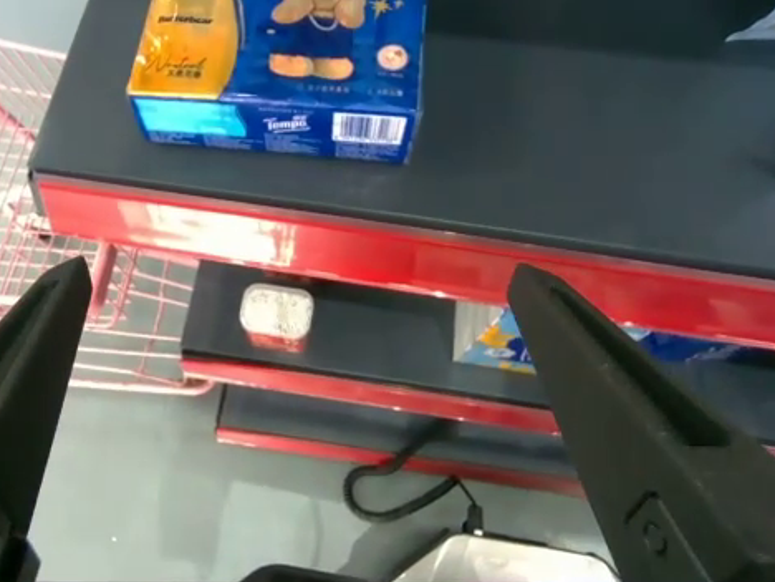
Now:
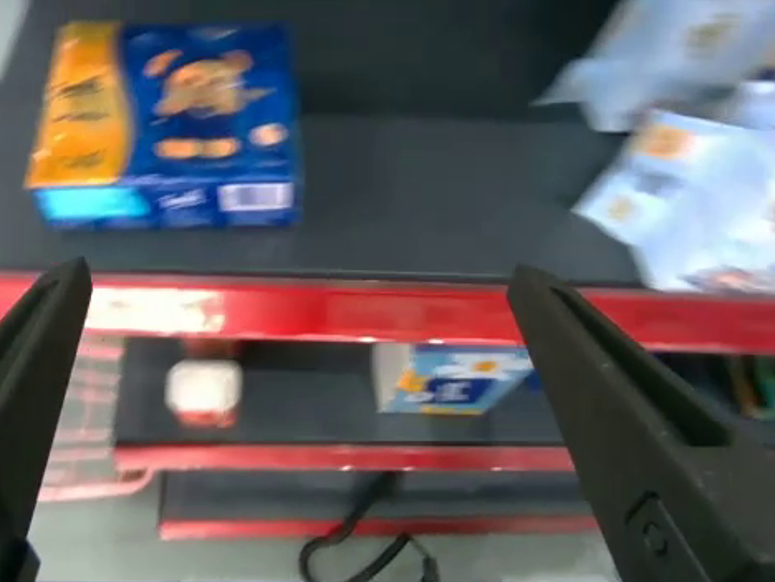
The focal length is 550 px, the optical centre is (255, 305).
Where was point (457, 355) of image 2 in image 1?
hidden
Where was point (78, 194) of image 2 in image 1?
[176, 107]
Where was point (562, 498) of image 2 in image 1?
hidden
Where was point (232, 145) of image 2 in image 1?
[347, 66]
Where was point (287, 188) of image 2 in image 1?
[401, 122]
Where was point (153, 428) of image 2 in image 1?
[222, 342]
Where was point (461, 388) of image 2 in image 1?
hidden
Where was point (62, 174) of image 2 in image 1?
[160, 84]
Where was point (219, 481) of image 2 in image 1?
[278, 398]
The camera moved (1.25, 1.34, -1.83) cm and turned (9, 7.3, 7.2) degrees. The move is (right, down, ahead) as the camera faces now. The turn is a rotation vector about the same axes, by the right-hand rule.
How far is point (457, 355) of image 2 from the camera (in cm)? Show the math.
Same point in image 1: hidden, so can't triangulate
Depth by eye ≈ 57.4 cm
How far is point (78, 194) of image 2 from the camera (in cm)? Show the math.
Same point in image 1: (176, 107)
Lens distortion: small
Corrected for the turn = (176, 107) rotated by (-9, -7.3, -7.2) degrees = (89, 211)
Parallax in y = 211 - 194 = 17 px
Pixels from centre = 211 - 305 = -94 px
Depth = (focal length · move down - pixels from centre · move ahead) / parallax = (550 · 1.34 - (-94) · (-1.83)) / 17 = (737 - 172.02) / 17 = 564.98 / 17 = 33.2 cm
